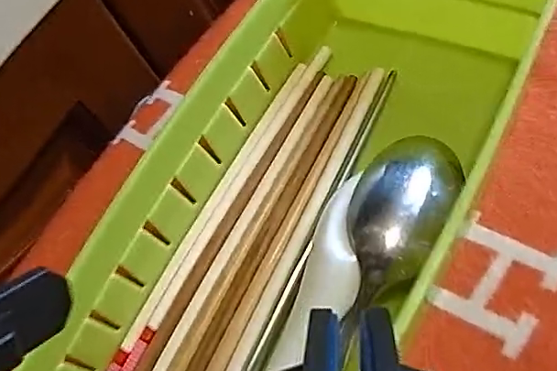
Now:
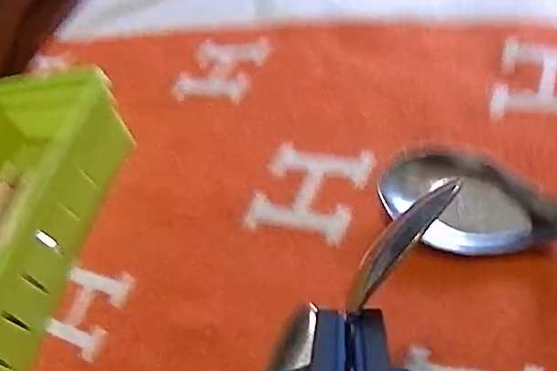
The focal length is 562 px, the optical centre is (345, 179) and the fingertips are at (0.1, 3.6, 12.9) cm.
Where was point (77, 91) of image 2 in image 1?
out of view
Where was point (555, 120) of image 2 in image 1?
out of view
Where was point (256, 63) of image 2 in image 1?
out of view
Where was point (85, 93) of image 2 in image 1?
[547, 5]
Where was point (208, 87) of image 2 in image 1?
out of view
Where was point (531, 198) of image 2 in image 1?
out of view
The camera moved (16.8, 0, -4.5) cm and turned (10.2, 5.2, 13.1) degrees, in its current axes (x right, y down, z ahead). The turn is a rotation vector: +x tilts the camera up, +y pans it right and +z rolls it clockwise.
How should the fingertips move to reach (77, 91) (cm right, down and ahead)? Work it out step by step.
In image 1: out of view, so can't triangulate
Depth by eye ~ 27.5 cm
Right of the camera ~ -14.4 cm
Down from the camera ~ -4.7 cm
Offset = (right, down, depth) - fingertips = (-14.4, -4.7, 27.5) - (0.1, 3.6, 12.9) = (-14.5, -8.3, 14.6) cm
Would closing now pinch that exact spot? no
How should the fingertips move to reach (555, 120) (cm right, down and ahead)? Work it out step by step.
In image 1: out of view, so can't triangulate
Depth by eye ~ 22.0 cm
Right of the camera ~ 8.7 cm
Down from the camera ~ -2.4 cm
Offset = (right, down, depth) - fingertips = (8.7, -2.4, 22.0) - (0.1, 3.6, 12.9) = (8.6, -6.0, 9.1) cm
Would closing now pinch that exact spot? no
